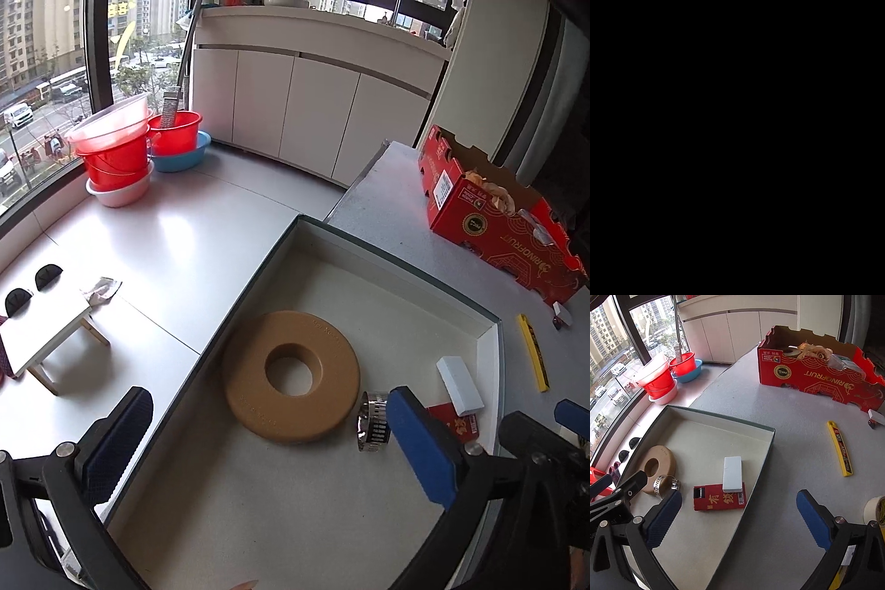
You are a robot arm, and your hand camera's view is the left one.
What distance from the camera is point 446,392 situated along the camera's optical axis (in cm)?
18.9

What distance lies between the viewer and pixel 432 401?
182 millimetres

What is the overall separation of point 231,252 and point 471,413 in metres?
0.905

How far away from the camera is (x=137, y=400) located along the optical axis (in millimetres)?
86

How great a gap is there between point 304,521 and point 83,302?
0.673 meters

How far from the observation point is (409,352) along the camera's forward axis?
0.667 feet

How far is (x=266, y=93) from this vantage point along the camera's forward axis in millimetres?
1035

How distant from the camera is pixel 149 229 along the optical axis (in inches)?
37.74

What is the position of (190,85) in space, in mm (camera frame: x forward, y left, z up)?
(1130, 532, 1158)

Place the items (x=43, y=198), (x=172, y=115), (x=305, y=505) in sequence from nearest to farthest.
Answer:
(x=305, y=505) → (x=43, y=198) → (x=172, y=115)

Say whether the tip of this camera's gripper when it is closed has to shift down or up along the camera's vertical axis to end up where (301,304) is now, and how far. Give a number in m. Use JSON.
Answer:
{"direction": "up", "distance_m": 0.035}

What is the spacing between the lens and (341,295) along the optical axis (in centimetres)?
22.1

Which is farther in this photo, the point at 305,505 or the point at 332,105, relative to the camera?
the point at 332,105

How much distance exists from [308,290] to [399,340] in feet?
0.270

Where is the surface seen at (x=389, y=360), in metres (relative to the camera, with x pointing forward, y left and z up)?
(0.195, -0.071, -0.048)

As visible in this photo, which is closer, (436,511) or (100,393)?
(436,511)

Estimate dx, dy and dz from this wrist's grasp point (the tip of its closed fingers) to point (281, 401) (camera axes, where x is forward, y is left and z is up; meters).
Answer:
(0.017, -0.005, -0.017)

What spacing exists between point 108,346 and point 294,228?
0.732 meters

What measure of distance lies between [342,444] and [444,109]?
1010mm

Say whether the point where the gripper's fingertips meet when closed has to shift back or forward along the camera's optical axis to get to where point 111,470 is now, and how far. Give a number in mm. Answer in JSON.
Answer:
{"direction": "back", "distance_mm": 68}

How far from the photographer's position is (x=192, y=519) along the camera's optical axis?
0.355 ft

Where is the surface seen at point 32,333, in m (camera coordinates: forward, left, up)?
(0.447, 0.634, -0.085)

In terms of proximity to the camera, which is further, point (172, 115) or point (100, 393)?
point (172, 115)

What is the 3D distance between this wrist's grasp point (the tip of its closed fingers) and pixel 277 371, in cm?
4.4

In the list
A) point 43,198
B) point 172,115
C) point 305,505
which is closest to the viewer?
point 305,505

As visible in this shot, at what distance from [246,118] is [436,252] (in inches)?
50.12

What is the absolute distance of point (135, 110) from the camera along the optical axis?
74.9 centimetres
